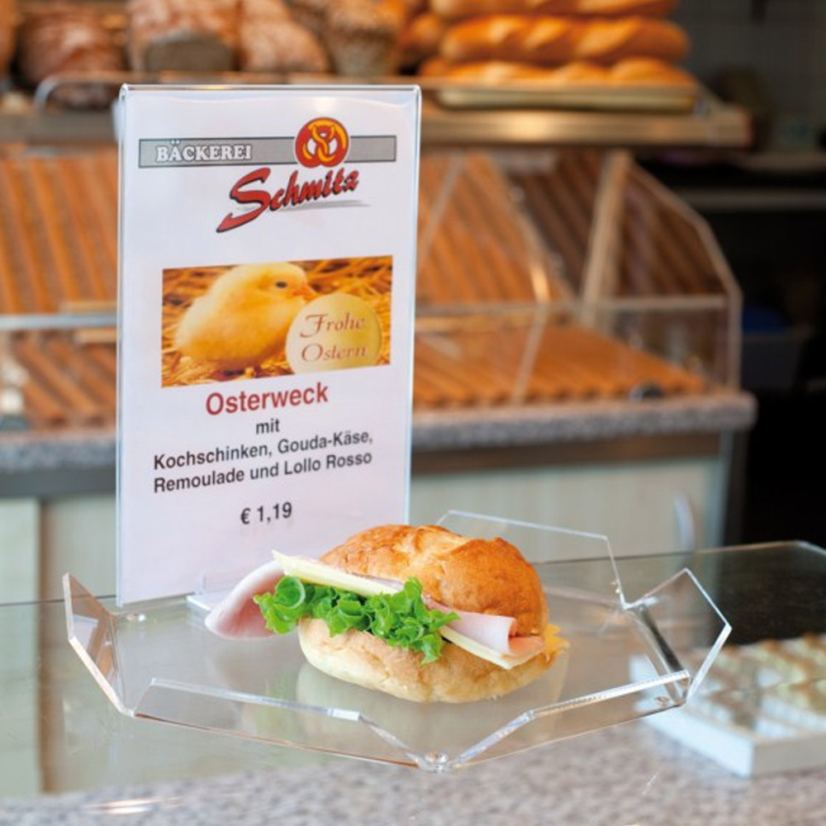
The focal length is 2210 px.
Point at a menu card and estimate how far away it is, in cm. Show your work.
Position in the image: (262, 325)
Opposite edges: (229, 586), (287, 90)
Size in the image = sqrt((287 - 229)^2 + (586 - 90)^2) = 499 px
True size: about 20.8 cm
Depth = focal length * true size / size in the image = 2210 * 20.8 / 499 = 92.1 cm
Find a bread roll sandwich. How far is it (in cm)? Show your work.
Position in the image: (407, 614)
Opposite edges: (219, 607), (556, 629)
Size in the image = sqrt((556 - 219)^2 + (629 - 607)^2) = 338 px
True size: about 13.3 cm
Depth = focal length * true size / size in the image = 2210 * 13.3 / 338 = 87.0 cm
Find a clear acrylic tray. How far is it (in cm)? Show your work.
Position in the image: (386, 725)
Opposite edges: (99, 681), (719, 646)
Size in the image = sqrt((719 - 99)^2 + (681 - 646)^2) = 621 px
True size: about 24.8 cm
Depth = focal length * true size / size in the image = 2210 * 24.8 / 621 = 88.3 cm
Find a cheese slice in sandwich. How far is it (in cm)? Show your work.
Position in the image: (458, 633)
Opposite edges: (272, 553), (538, 652)
Size in the image = sqrt((538 - 272)^2 + (652 - 553)^2) = 284 px
True size: about 11.0 cm
Depth = focal length * true size / size in the image = 2210 * 11.0 / 284 = 85.6 cm
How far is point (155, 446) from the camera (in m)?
0.91
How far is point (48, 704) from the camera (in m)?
0.89
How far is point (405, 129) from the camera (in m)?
0.94
